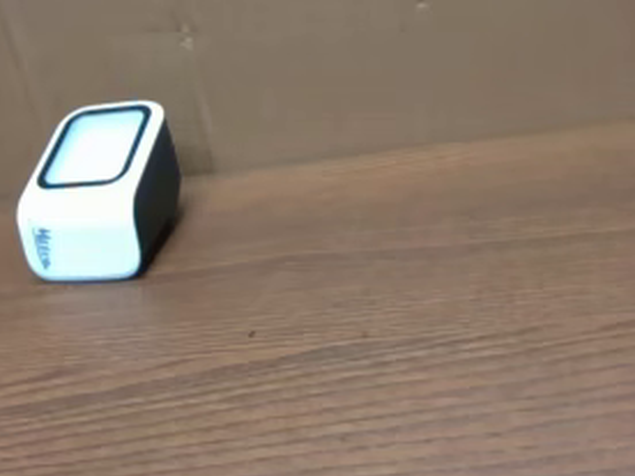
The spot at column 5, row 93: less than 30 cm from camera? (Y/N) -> N
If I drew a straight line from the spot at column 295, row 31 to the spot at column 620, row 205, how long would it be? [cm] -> 27.9 cm
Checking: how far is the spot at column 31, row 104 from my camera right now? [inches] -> 25.4 in
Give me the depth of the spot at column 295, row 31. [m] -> 0.591 m
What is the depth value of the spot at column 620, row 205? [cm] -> 49.1 cm
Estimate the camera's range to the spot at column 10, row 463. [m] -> 0.381 m
